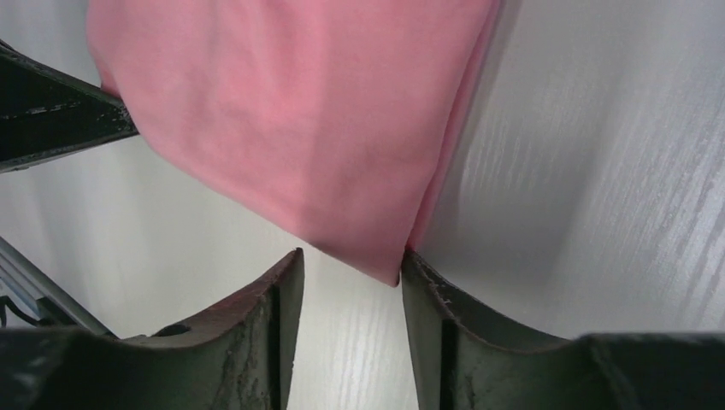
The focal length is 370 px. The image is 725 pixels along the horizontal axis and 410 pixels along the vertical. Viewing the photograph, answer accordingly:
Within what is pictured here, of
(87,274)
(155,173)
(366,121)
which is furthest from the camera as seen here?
(87,274)

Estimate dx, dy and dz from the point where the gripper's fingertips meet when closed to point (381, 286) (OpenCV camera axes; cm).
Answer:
(1.2, 1.4, 1.2)

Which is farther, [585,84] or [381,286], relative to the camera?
[381,286]

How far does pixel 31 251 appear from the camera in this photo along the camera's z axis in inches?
18.24

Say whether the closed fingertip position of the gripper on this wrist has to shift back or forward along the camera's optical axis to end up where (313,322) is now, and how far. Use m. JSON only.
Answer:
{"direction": "forward", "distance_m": 0.042}

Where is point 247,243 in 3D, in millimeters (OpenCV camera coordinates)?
(-64, 20, 206)

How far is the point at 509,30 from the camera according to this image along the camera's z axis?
0.358 feet

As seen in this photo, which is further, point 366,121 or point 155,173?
point 155,173

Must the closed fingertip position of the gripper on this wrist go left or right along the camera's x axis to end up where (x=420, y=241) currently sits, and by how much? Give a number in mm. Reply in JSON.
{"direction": "right", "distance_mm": 26}

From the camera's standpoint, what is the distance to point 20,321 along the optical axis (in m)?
0.511

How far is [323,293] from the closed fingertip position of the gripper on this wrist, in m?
0.043

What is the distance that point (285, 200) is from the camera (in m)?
0.154

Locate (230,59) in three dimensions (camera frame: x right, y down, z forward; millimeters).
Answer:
(-56, -63, 155)

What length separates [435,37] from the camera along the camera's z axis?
0.111 m

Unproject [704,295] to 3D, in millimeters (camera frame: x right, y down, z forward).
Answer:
(93, 24, 99)

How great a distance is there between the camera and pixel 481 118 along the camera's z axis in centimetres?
12.0

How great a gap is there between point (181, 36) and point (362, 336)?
0.164 m

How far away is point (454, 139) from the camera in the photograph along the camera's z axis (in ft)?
0.412

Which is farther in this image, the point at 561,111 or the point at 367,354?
the point at 367,354

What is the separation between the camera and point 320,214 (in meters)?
0.147

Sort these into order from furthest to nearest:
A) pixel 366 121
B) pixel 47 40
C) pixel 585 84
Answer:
pixel 47 40 > pixel 366 121 > pixel 585 84

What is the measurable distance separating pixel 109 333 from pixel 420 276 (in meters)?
0.399

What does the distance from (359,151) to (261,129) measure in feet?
0.158

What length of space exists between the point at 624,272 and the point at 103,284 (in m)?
0.409

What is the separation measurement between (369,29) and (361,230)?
70 millimetres

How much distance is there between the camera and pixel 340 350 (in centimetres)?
18.6

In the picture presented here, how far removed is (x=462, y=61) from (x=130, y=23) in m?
0.170
